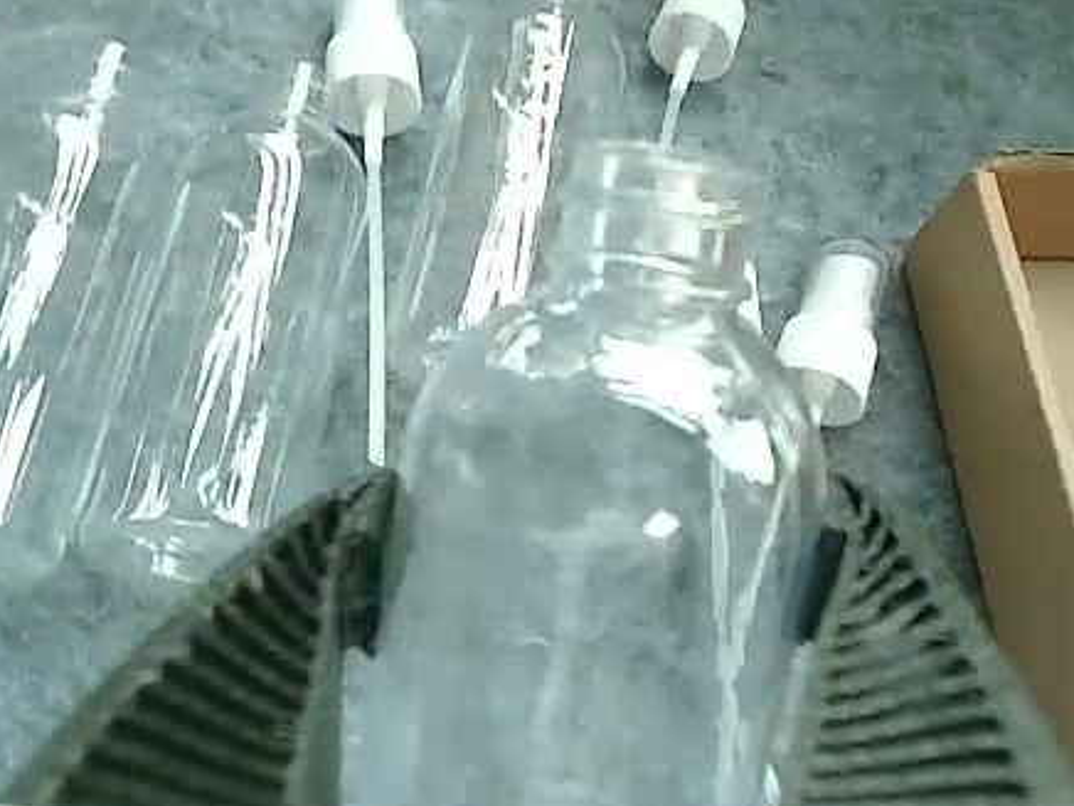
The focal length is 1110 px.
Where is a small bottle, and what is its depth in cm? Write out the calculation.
Position in the image: (220, 415)
Endpoints: (152, 302), (333, 351)
Size in the image = sqrt((333 - 152)^2 + (351 - 302)^2) = 188 px
Real size ≈ 4.1 cm
Distance from the camera = focal length * real size / size in the image = 1110 * 4.1 / 188 = 24.2 cm
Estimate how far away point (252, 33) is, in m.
0.28
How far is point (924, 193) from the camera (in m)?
0.30
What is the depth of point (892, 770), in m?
0.09
